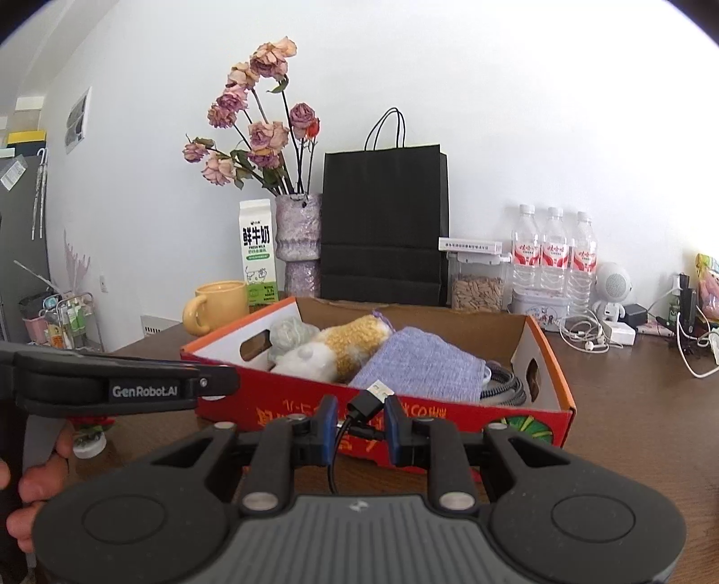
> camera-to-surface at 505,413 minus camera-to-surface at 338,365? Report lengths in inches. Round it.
-6
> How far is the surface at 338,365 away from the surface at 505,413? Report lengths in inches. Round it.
7
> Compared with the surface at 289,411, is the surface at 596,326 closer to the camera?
Nope.
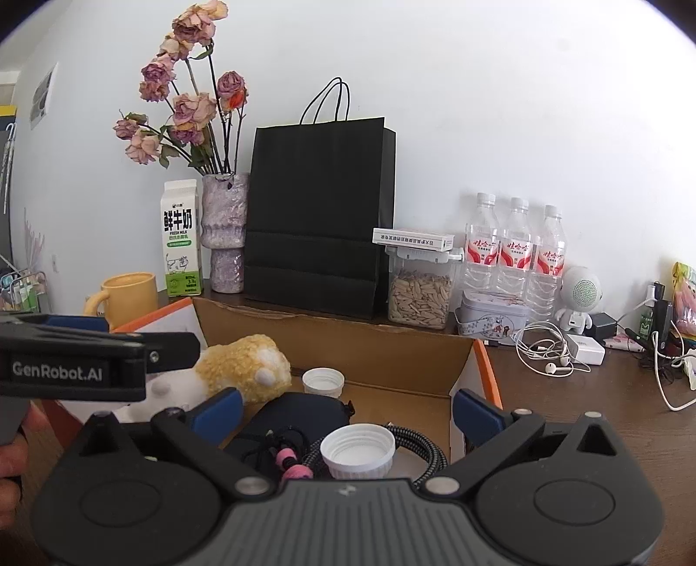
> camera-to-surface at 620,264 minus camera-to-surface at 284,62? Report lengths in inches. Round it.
-3
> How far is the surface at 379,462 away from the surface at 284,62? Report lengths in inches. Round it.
30
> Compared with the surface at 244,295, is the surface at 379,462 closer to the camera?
Yep.
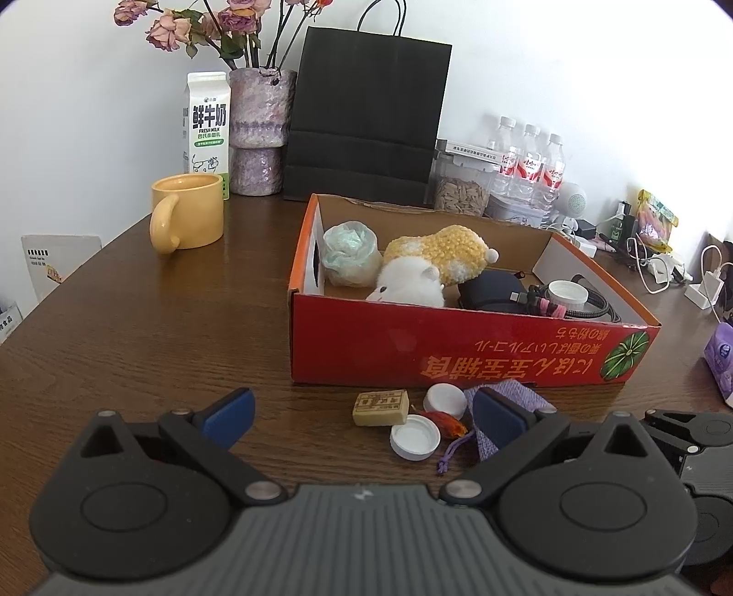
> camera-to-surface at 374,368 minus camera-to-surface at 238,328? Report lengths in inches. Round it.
-2
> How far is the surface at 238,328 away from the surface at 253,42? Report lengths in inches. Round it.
19
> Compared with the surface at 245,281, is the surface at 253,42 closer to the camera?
Nope.
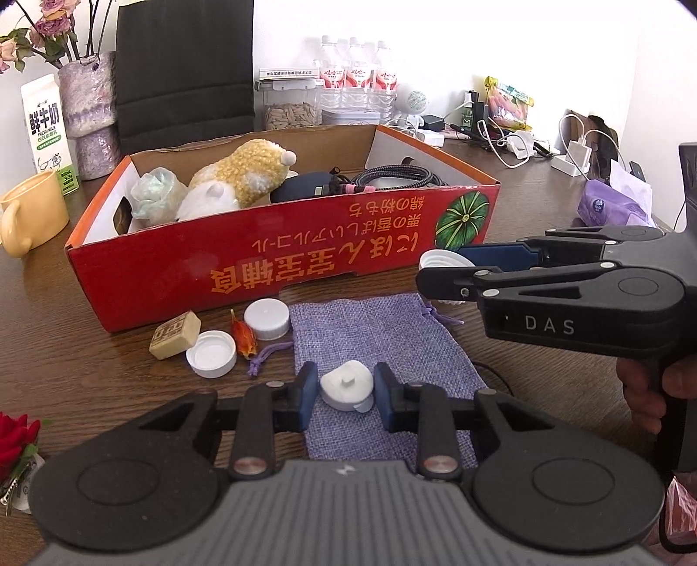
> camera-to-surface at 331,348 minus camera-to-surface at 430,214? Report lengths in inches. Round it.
-2
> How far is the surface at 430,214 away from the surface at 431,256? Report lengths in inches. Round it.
2
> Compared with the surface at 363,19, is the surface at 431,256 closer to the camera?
Yep.
